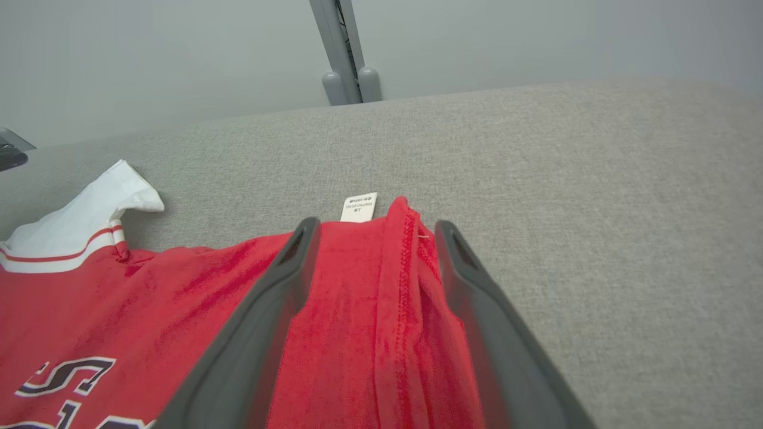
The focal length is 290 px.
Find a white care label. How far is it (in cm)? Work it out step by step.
Location: (359, 204)
Edges: (343, 207), (374, 207)
Size in pixels = 374 - 343 = 31 px
True size ≈ 2.2 cm
Distance = focal length * true size / size in pixels = 290 * 2.2 / 31 = 20.6 cm
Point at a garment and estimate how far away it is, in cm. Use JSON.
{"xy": [112, 322], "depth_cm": 18.3}
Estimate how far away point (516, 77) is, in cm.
51.5
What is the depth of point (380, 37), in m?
0.479
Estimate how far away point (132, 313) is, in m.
0.186
